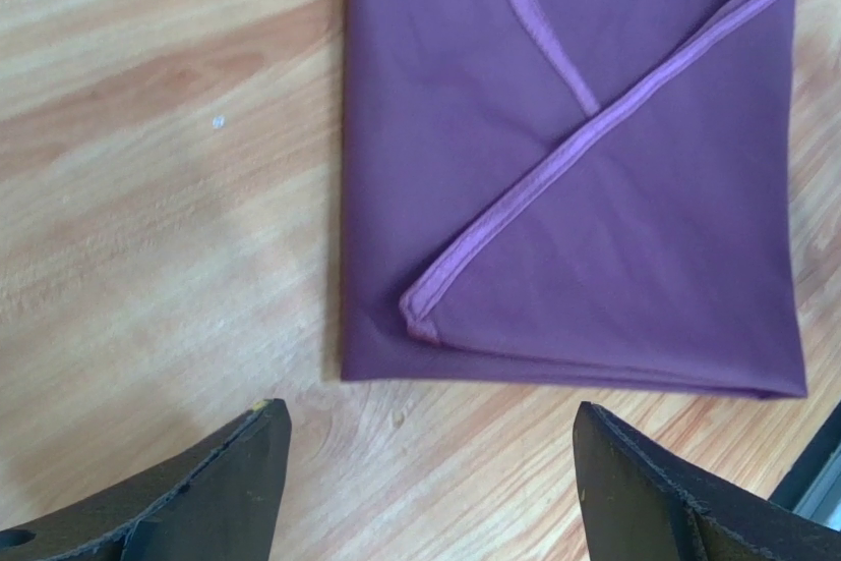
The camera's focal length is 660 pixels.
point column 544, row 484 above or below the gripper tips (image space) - Below.
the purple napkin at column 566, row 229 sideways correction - Right: 2.0 inches.
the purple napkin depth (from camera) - 10.0 inches.
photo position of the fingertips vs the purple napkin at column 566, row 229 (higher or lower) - Lower.
